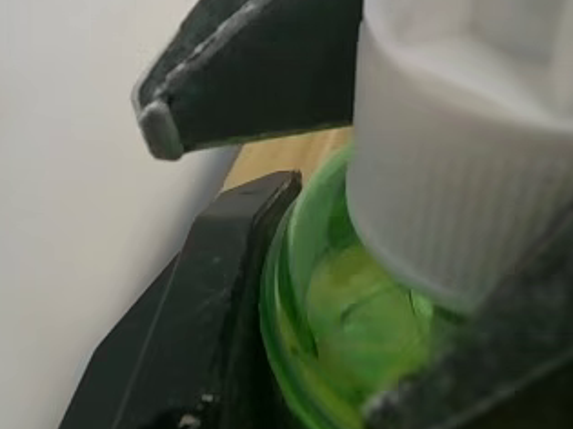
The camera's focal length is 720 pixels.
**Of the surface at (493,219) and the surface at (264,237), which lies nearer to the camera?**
the surface at (493,219)

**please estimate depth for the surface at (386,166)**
5.6 centimetres

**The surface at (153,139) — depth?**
6.7 centimetres

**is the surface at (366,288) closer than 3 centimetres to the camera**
no

